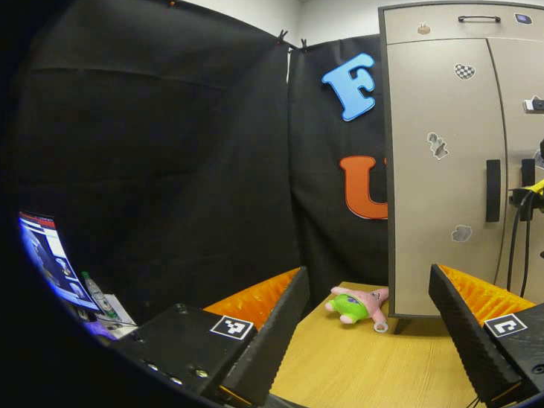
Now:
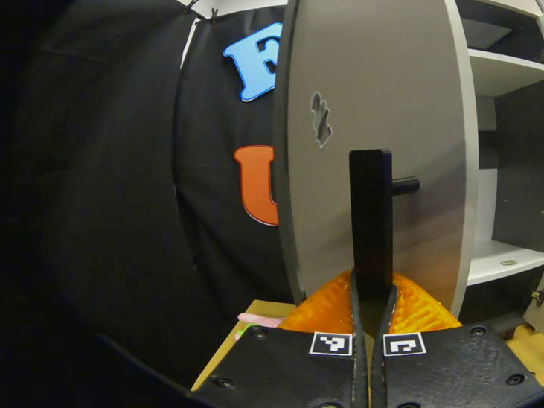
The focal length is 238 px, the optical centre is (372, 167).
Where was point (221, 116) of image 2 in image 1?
[326, 132]
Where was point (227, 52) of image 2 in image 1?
[325, 79]
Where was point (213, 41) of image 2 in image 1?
[310, 69]
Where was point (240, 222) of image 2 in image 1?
[342, 217]
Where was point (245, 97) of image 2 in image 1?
[346, 117]
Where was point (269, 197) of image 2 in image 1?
[368, 196]
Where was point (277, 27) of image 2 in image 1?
[365, 58]
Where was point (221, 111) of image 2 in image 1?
[326, 128]
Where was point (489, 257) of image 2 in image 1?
hidden
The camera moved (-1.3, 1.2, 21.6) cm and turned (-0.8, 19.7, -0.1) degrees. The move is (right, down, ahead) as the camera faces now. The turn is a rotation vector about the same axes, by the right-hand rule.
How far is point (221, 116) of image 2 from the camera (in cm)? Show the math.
Match in image 1: (326, 132)
Lens distortion: too large to triangulate
Estimated depth ~ 69.4 cm
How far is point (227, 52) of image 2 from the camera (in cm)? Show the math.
Match in image 1: (325, 79)
Lens distortion: too large to triangulate
Estimated depth ~ 68.2 cm
